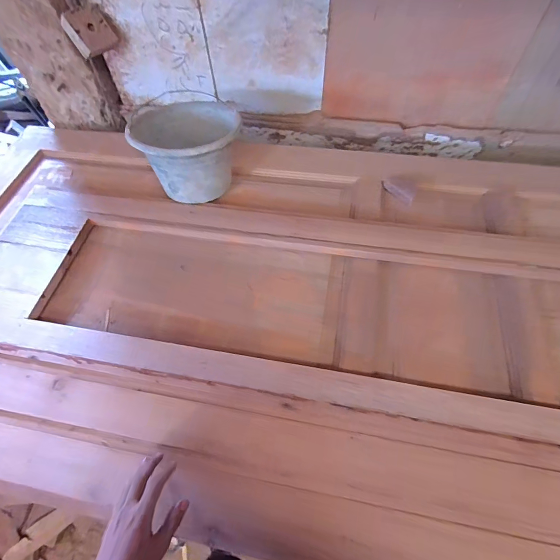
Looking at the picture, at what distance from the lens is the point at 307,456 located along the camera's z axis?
0.53 meters

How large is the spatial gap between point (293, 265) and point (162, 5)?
0.74m

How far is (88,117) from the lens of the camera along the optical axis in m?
1.07

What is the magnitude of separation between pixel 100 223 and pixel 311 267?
1.633 feet

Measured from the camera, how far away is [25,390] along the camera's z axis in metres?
0.59

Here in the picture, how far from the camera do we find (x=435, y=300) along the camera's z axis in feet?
2.22

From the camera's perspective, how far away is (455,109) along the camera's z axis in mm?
937

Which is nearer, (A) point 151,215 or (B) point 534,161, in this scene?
(A) point 151,215

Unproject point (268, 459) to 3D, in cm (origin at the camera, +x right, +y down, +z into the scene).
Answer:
(-1.8, 28.3, 53.7)

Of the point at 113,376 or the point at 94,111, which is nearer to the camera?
the point at 113,376

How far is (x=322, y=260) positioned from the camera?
2.416ft

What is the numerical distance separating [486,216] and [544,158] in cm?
42.3

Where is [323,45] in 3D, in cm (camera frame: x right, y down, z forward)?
(10.9, -59.3, 86.1)

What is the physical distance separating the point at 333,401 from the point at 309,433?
0.207ft

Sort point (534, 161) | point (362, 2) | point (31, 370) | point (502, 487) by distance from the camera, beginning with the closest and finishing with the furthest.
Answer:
point (502, 487), point (31, 370), point (362, 2), point (534, 161)

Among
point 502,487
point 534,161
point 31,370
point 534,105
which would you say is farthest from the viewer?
point 534,161

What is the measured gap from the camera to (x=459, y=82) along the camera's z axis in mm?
882

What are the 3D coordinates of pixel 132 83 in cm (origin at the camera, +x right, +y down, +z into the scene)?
(-45.1, -60.3, 103.9)

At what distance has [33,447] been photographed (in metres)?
0.55

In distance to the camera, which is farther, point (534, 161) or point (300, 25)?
point (534, 161)

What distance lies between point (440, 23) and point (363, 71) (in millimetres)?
195

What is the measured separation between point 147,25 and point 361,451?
43.39 inches

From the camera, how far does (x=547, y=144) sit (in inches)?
38.16
